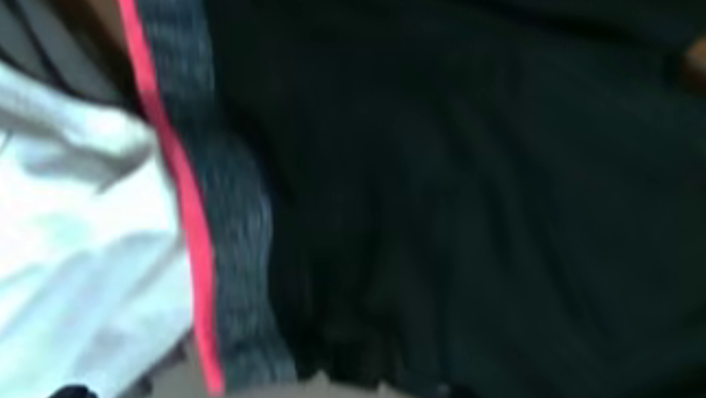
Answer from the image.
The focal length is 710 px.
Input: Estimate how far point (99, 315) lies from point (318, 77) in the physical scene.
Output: About 178 millimetres.
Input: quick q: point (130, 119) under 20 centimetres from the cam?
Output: No.
